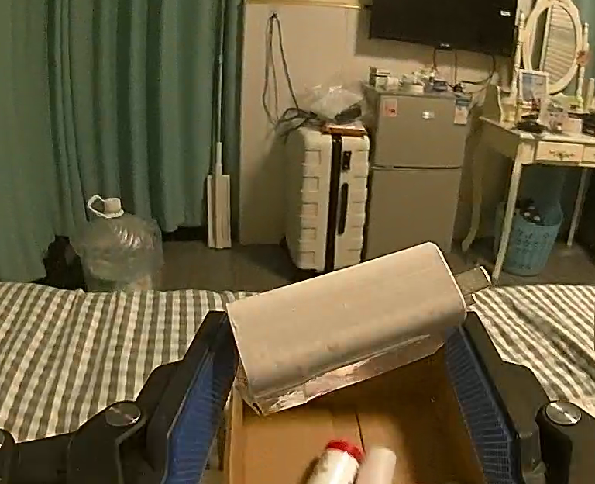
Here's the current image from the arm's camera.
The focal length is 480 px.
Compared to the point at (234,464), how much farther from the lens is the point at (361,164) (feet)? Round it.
5 feet

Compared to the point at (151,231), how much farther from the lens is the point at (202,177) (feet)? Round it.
2 feet

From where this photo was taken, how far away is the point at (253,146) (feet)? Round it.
7 feet

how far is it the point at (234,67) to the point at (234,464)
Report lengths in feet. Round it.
6 feet

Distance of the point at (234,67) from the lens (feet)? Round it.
7 feet

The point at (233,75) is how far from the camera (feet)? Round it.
7 feet

